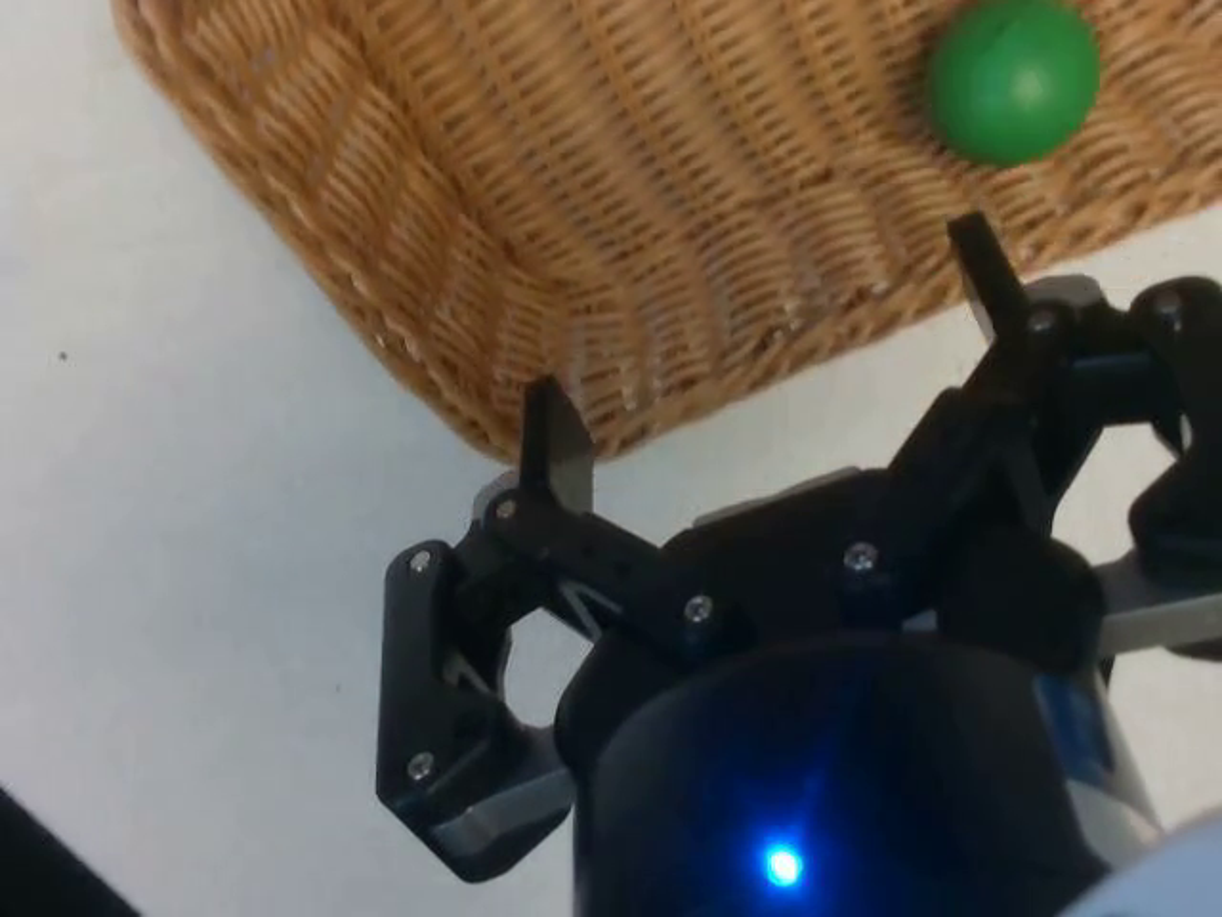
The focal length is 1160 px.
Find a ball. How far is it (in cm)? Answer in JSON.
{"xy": [1014, 75], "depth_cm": 29.5}
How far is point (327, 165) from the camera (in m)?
0.31
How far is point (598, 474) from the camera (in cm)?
43.4
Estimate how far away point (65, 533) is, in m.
0.46
